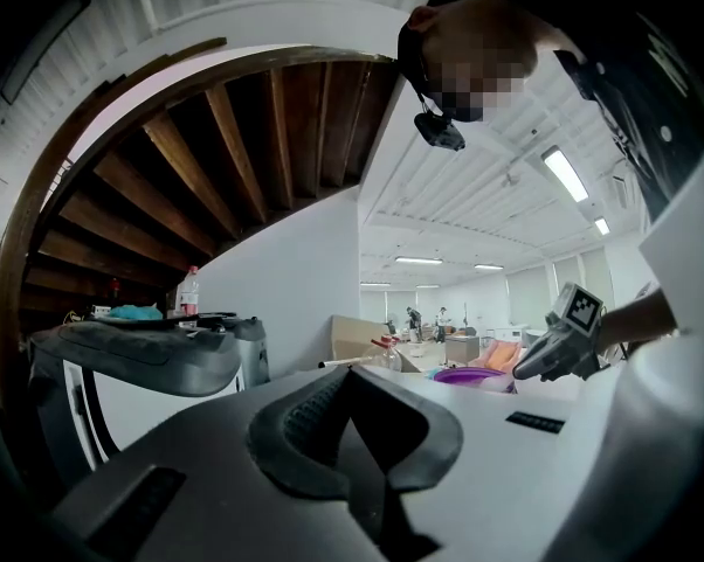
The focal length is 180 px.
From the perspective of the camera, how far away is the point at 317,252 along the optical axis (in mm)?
1597

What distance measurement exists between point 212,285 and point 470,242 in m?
4.209

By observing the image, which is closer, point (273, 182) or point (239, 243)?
point (273, 182)

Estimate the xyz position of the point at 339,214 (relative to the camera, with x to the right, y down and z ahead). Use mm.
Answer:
(-123, -673, 1712)

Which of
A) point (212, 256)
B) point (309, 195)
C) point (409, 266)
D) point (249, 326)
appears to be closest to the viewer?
point (249, 326)

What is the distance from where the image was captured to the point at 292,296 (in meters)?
1.487

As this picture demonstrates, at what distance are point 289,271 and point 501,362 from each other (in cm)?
328.6

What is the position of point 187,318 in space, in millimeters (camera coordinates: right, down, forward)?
(-448, 104, 372)

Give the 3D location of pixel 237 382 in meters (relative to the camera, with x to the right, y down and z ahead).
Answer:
(-0.357, 0.322, 0.453)

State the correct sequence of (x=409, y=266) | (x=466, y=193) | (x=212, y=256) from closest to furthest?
(x=212, y=256), (x=466, y=193), (x=409, y=266)

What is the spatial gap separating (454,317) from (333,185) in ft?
17.725

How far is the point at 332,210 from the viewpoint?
1.690m

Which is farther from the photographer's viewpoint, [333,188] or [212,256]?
[333,188]

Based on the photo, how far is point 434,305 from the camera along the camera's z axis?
18.128 ft

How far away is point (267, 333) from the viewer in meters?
1.385

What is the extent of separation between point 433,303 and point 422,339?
126.2 centimetres

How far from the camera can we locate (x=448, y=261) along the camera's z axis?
4293 mm

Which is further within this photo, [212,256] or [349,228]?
[349,228]

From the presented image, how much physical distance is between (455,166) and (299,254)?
1.844 metres

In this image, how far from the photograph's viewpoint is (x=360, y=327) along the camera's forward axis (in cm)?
152.0

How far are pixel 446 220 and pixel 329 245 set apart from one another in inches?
83.96

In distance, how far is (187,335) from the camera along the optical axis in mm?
356

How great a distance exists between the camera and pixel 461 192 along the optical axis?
1912 mm
